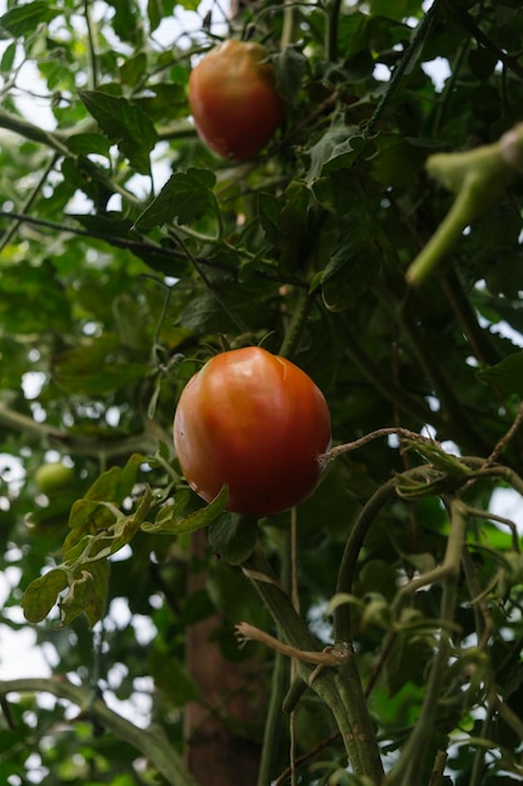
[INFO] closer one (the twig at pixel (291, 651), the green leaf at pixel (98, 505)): The twig.
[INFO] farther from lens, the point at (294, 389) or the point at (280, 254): The point at (280, 254).
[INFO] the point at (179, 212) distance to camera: 674 millimeters.
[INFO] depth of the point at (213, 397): 608 millimeters.
